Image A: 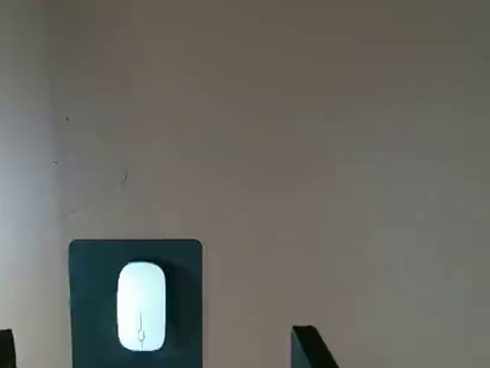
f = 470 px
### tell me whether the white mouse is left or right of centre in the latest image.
Left.

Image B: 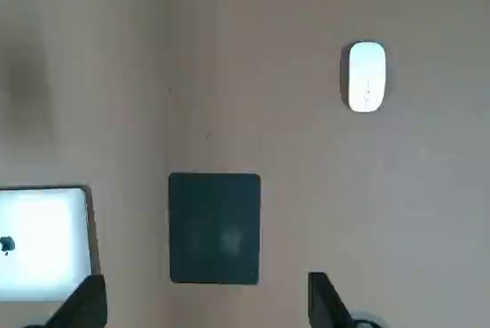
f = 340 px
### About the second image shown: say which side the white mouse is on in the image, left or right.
Right.

